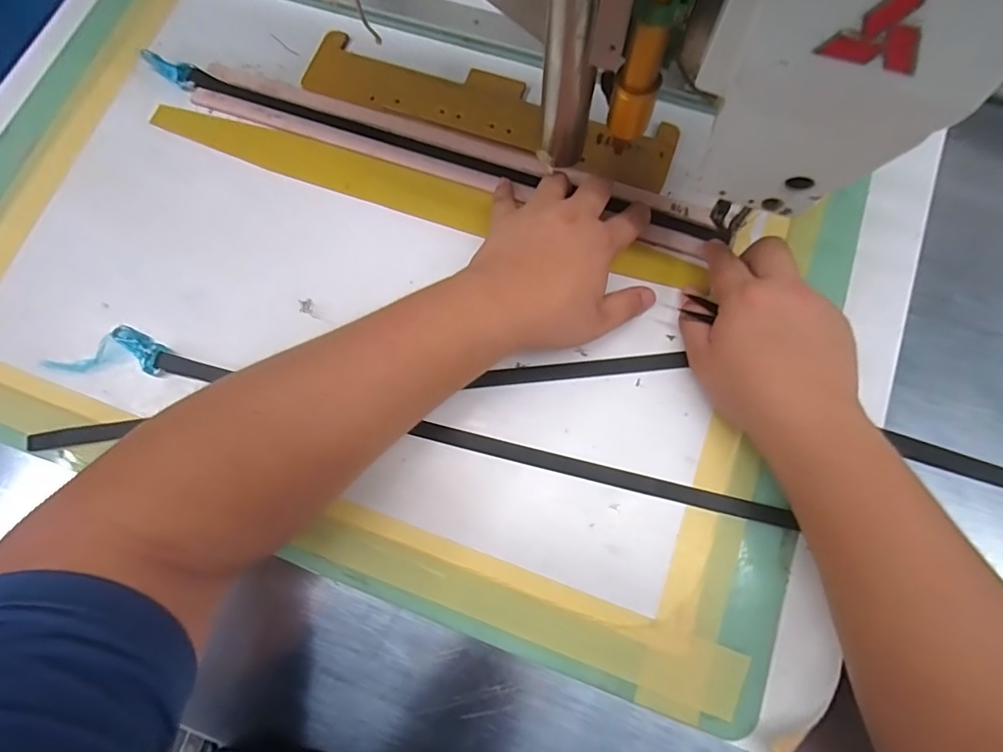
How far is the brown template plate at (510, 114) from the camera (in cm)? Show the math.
Endpoints: (312, 57), (672, 162)
Actual span ≈ 31.8 cm
Span in pixels = sqrt((672 - 312)^2 + (162 - 57)^2) = 375 px
Focal length ≈ 500 px
Depth = focal length * actual span / span in pixels = 500 * 31.8 / 375 = 42.4 cm
